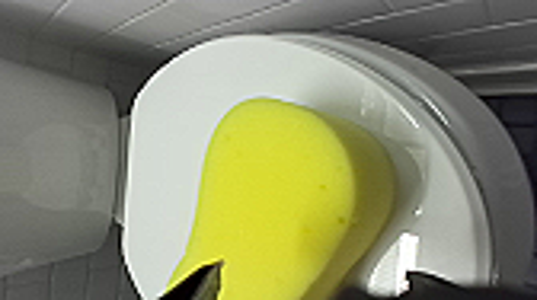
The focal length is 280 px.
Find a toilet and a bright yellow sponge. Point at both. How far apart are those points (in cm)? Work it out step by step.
Toilet: at (458, 234), depth: about 15.5 cm
Bright yellow sponge: at (295, 199), depth: about 15.9 cm
Difference in the image plane: about 9.3 cm
Depth difference = 15.9 - 15.5 = 0.4 cm
Straight-line distance = sqrt(difference in the image plane^2 + depth difference^2) = sqrt(9.3^2 + 0.4^2) = 9.3 cm
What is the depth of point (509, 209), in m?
0.169
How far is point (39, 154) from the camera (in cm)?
43.4
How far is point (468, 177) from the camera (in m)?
0.156
